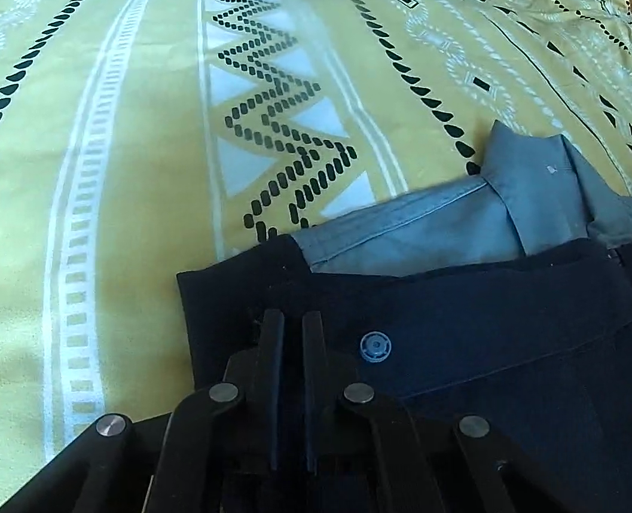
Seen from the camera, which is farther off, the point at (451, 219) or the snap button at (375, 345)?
The point at (451, 219) is the more distant one.
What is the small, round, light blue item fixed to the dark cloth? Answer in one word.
Button
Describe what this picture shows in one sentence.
A black two-fingered gripper is over a dark navy garment with a grey-blue lining, lying on a yellow fabric with black and white patterns.
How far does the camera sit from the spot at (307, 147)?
Around 202 mm.
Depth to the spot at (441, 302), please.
Maybe 147 mm.
